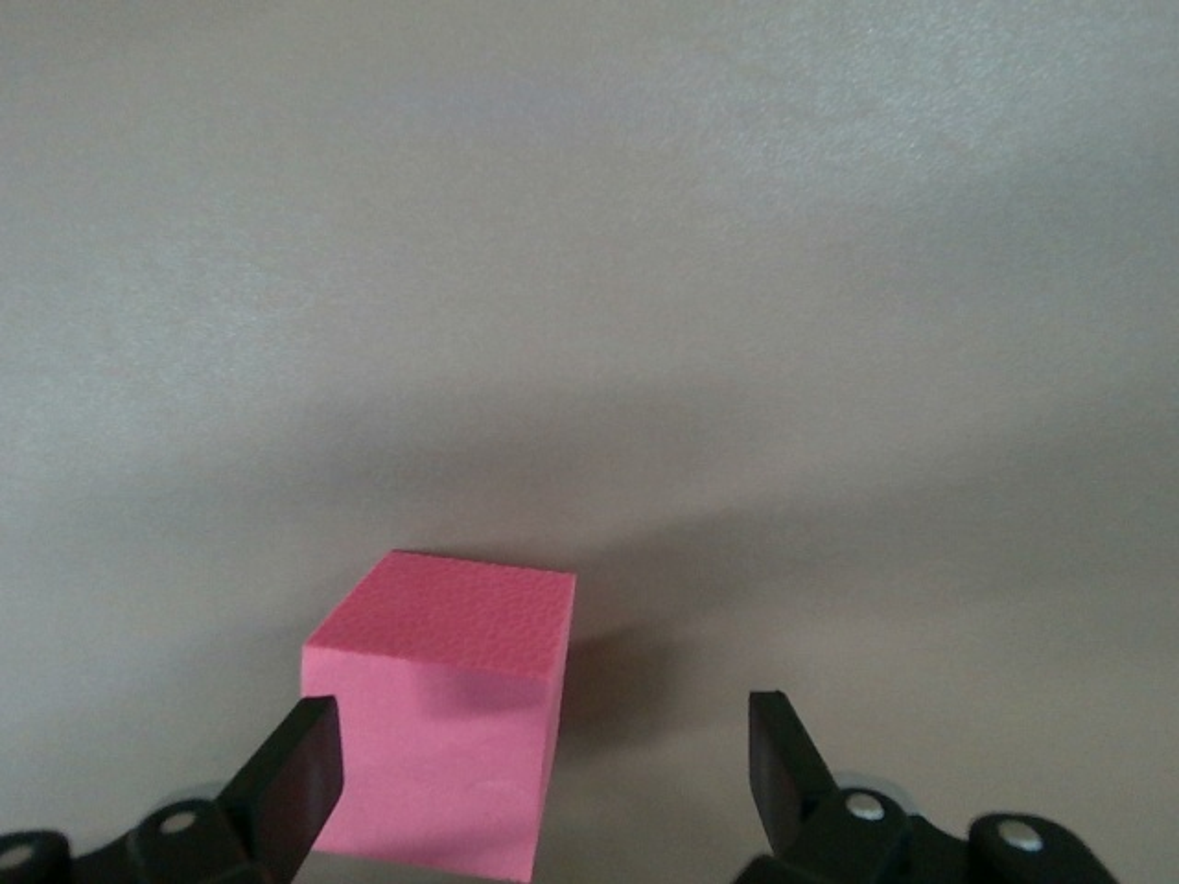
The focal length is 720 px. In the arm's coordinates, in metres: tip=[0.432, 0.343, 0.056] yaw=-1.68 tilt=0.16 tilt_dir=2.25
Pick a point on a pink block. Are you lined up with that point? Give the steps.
Pink block: pixel (439, 654)
Going straight down, the gripper lands at: (546, 703)
Error right in the image ≈ -0.026 m
Error up in the image ≈ 0.009 m
Image right, in the arm's axes = (cos(yaw), sin(yaw)) = (cos(-1.68), sin(-1.68)) = (-0.109, -0.994)
Image up, in the arm's axes = (-sin(yaw), cos(yaw)) = (0.994, -0.109)
Move = error right × image right + error up × image up = -0.026 × (-0.109, -0.994) + 0.009 × (0.994, -0.109) = (0.012, 0.025) m
New position = tip + move = (0.432, 0.343) + (0.012, 0.025) = (0.444, 0.368) m
Distance to move = √(0.012² + 0.025²) = 0.028 m
Lined up (within 0.02 m)? 0.028 ≥ 0.02, so no
